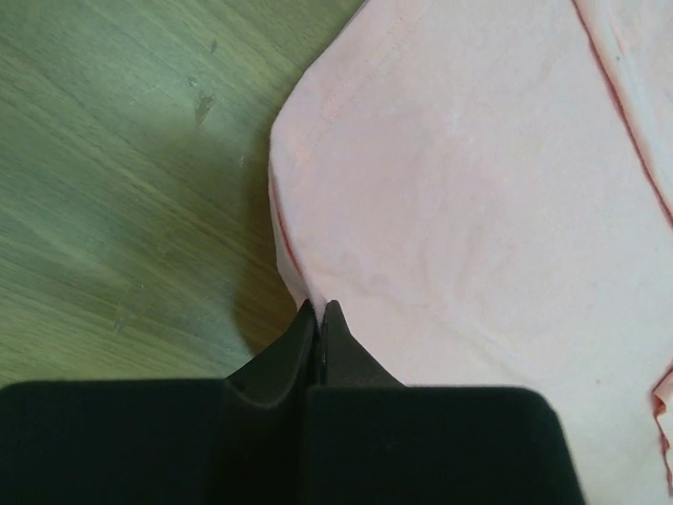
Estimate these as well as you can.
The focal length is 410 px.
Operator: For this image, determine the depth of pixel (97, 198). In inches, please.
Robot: 6.6 in
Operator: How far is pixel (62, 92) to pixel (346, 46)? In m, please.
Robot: 0.118 m
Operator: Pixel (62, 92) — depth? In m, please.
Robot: 0.155 m
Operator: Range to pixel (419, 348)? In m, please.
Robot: 0.248 m
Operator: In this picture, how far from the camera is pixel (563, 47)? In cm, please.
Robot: 23.1 cm
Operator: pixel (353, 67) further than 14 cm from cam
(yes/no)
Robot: Yes
